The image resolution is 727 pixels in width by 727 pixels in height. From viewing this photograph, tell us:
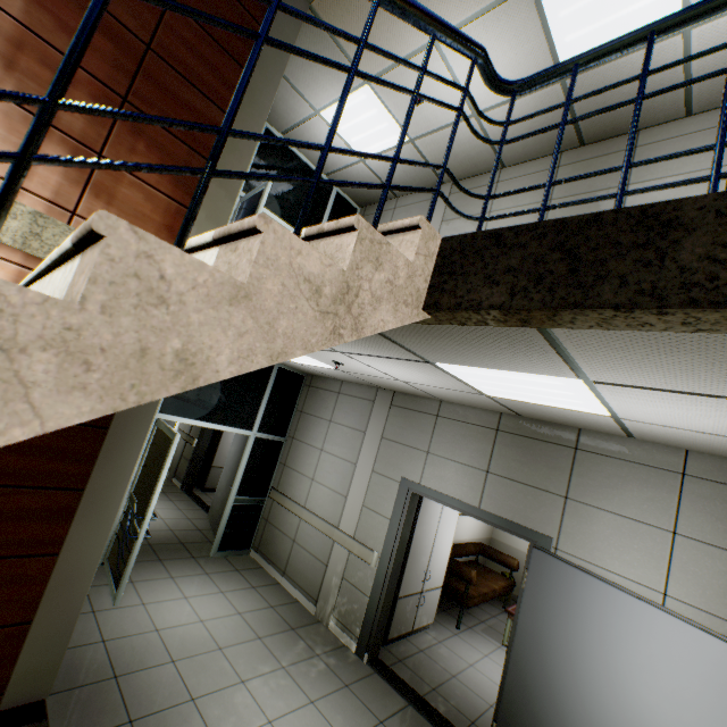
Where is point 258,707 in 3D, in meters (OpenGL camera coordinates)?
(-0.96, -3.14, -3.32)

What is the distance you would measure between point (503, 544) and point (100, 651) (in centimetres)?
766

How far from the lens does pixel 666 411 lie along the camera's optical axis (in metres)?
2.09

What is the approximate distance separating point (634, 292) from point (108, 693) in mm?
4577

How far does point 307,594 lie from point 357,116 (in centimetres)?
687

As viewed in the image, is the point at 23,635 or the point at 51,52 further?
the point at 23,635

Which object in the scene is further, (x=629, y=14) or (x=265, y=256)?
(x=629, y=14)

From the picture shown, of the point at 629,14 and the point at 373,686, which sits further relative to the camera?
the point at 373,686

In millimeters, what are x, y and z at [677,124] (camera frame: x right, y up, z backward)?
(3404, 2591, -3939)

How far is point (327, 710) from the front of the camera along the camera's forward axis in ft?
11.5

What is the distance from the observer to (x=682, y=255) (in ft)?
2.86

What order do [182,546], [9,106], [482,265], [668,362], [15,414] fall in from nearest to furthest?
1. [15,414]
2. [482,265]
3. [668,362]
4. [9,106]
5. [182,546]

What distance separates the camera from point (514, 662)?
3.34 metres

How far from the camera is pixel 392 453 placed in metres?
5.05

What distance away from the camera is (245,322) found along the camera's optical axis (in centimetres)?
86

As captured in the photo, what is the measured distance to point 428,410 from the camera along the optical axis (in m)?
4.88

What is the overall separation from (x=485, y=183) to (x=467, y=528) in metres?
6.53

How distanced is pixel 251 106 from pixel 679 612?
5.74 metres

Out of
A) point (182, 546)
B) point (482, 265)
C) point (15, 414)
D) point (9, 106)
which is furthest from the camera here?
point (182, 546)

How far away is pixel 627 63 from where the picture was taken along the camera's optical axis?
11.7ft

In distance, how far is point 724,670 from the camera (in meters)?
2.31

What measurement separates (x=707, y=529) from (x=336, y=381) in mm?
4733

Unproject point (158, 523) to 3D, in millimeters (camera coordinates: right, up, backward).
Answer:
(-3651, -2842, -6473)
